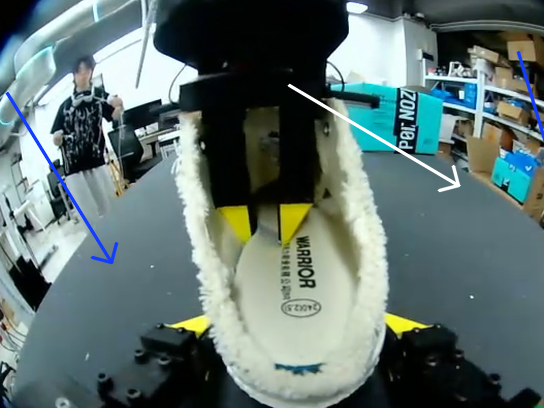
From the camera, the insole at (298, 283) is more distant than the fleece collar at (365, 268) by 0.021 metres.
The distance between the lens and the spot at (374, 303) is 0.065 metres.
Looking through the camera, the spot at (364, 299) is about 0.067 metres away.
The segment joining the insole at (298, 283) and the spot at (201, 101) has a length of 0.104 metres.
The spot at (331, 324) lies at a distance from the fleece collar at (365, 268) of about 0.026 metres.
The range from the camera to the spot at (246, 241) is 0.140 metres.
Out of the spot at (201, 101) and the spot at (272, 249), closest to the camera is the spot at (201, 101).
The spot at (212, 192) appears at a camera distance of 0.129 metres.
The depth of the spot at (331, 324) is 0.071 metres.
